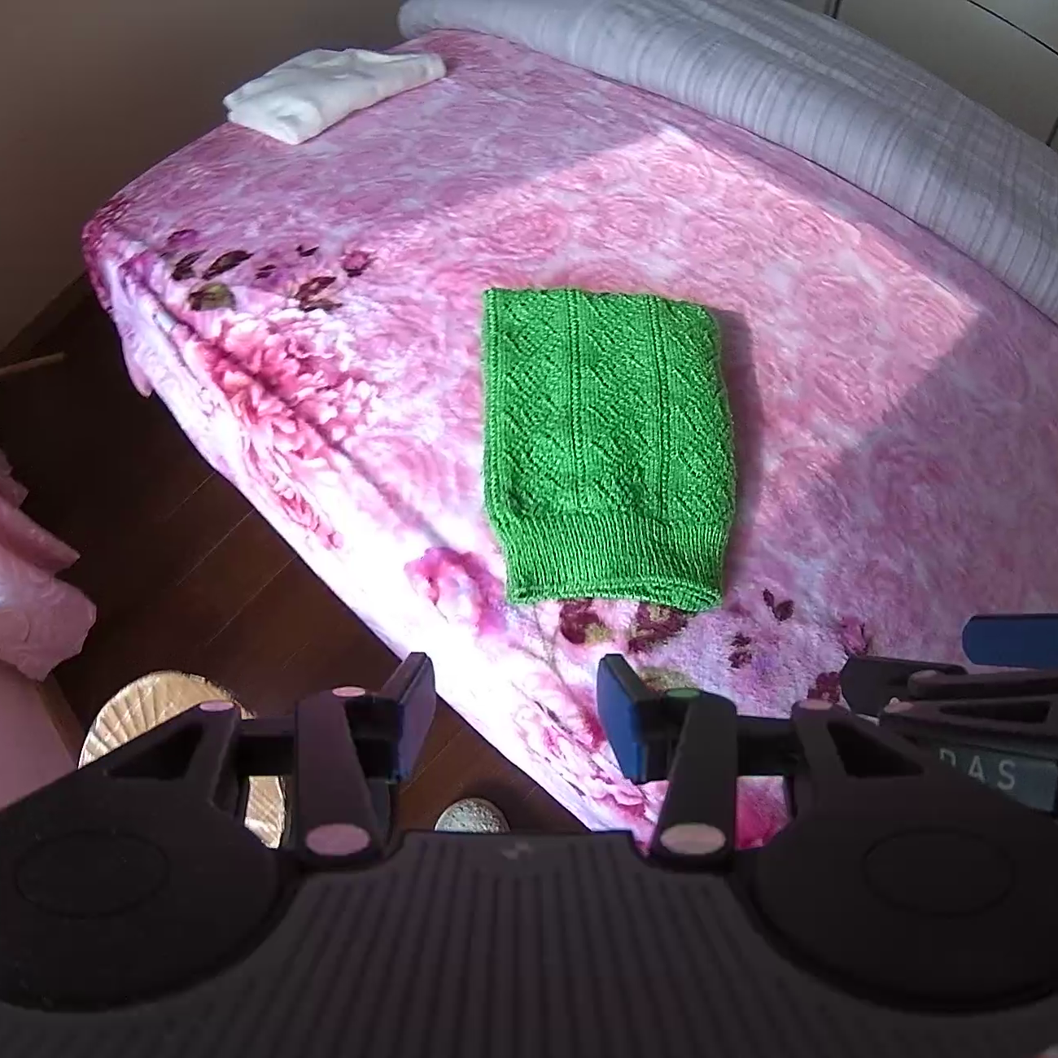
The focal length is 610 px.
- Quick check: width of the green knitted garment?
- 19.6 cm
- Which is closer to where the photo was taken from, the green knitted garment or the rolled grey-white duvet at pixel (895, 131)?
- The green knitted garment
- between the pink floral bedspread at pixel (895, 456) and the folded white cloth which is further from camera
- The folded white cloth
